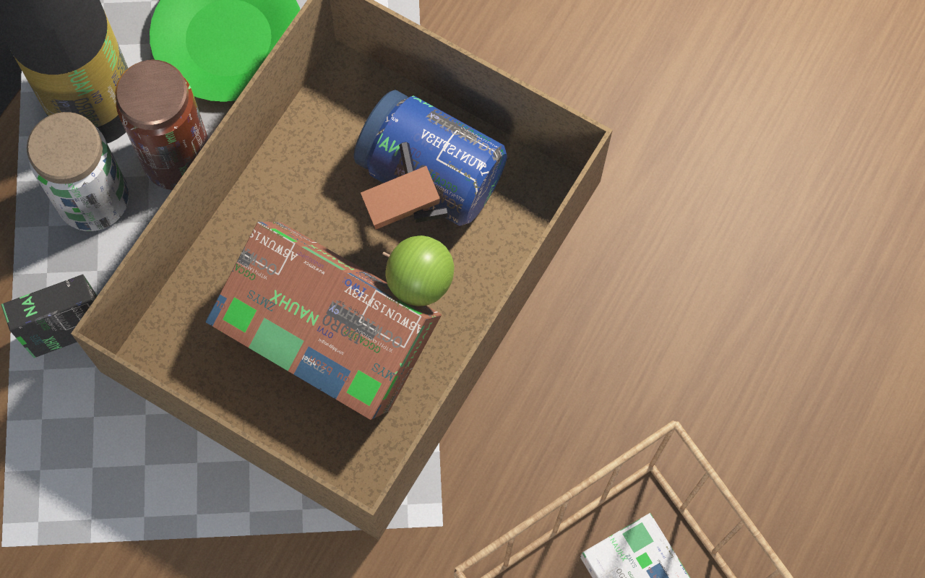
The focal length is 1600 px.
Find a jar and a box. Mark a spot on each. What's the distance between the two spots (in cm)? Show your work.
Jar: pixel (77, 171), depth ≈ 138.9 cm
Box: pixel (322, 318), depth ≈ 139.5 cm
Gap in the image plane ≈ 24.7 cm
Depth gap = 139.5 - 138.9 = 0.6 cm
Distance = √(gap in the image plane² + depth gap²) = √(24.7² + 0.6²) = 24.7 cm
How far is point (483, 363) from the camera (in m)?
1.437
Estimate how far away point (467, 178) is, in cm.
143.8
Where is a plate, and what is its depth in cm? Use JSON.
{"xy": [218, 40], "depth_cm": 156.9}
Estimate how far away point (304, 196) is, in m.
1.519
